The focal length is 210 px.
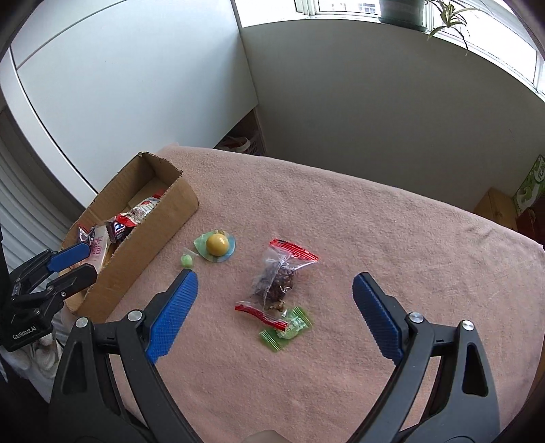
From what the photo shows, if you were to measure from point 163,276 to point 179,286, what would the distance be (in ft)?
0.58

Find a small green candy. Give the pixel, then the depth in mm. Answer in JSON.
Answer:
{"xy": [186, 260], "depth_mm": 231}

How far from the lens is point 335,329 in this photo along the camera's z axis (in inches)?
6.72

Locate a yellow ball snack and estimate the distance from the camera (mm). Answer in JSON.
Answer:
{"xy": [217, 244], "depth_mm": 233}

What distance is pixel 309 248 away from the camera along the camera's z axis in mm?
224

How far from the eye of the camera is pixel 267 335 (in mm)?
177

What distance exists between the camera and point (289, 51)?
50.7cm

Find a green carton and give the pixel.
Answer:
(529,184)

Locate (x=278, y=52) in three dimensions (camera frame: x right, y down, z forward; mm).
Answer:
(15, -518, 521)

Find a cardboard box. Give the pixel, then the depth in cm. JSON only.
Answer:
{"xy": [163, 218], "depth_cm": 23.9}

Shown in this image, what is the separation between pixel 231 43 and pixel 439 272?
75.5cm

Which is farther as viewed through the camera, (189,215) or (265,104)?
(265,104)

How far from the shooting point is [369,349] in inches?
5.96

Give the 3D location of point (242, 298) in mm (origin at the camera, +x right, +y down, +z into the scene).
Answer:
(-32, 87, 206)

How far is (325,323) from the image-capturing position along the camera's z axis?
17.6cm

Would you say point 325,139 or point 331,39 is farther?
point 325,139

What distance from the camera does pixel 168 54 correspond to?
1.123 feet

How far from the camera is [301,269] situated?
0.696 feet

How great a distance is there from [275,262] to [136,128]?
41.5 cm

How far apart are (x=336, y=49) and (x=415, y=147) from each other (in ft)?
1.33

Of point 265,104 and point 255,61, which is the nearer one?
point 255,61

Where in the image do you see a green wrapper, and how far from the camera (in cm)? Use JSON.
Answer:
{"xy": [289, 330], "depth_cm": 17.5}
